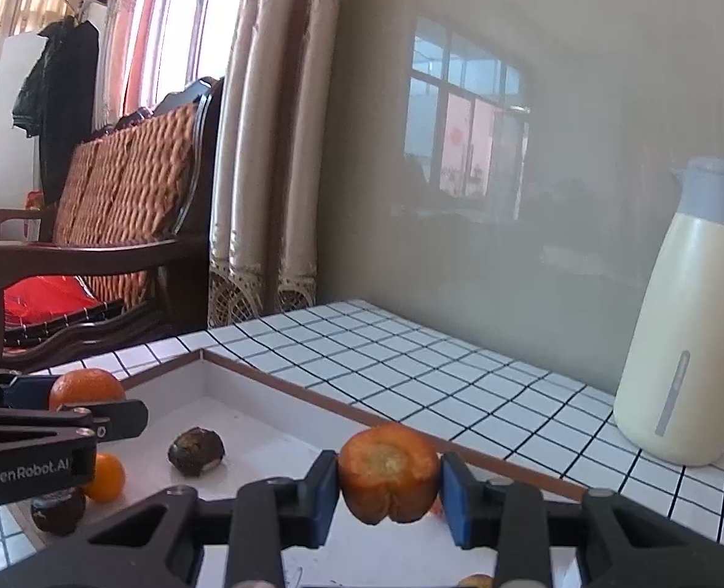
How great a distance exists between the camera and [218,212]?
2.473ft

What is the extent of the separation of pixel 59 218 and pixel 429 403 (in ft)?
6.822

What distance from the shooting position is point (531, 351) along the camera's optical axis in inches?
21.70

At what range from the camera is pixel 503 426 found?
1.271 feet

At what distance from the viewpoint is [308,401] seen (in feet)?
1.077

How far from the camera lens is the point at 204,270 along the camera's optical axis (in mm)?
847

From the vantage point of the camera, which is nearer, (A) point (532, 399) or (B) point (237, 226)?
(A) point (532, 399)

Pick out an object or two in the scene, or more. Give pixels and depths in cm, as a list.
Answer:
- carrot chunk (389, 471): 12.6 cm

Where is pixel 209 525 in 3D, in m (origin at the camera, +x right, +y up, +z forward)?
(-0.032, -0.046, 0.082)

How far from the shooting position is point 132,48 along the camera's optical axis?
65.06 inches

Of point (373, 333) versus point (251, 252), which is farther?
point (251, 252)

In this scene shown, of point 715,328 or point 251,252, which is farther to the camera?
point 251,252

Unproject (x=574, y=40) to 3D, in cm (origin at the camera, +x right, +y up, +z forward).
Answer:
(25.4, 32.7, 46.4)

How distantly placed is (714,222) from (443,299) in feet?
1.301

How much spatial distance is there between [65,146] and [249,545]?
2.427m

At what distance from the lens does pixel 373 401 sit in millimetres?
418

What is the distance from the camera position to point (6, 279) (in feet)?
1.885

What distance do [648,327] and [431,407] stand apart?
8.58 inches
